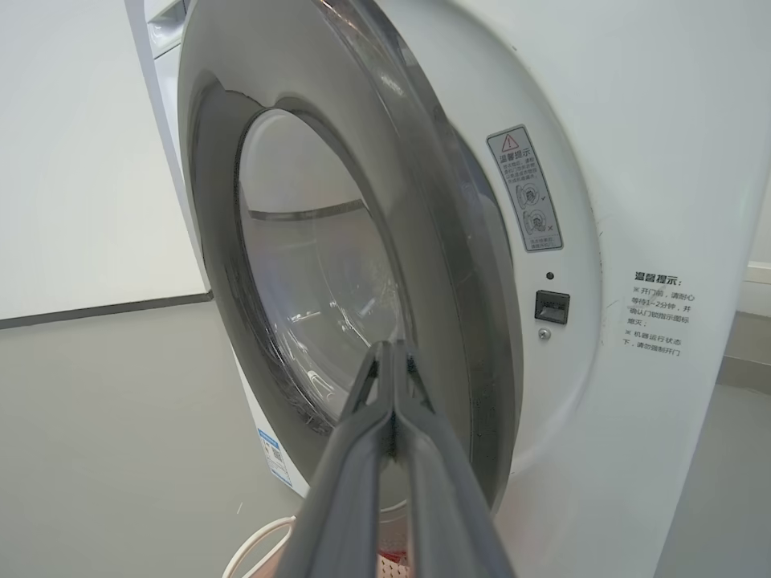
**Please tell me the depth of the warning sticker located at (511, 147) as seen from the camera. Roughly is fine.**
26 centimeters

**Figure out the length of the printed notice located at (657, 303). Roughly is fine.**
5 centimeters

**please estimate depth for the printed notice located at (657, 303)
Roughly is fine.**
22 centimeters

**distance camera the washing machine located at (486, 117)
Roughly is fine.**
27 centimeters

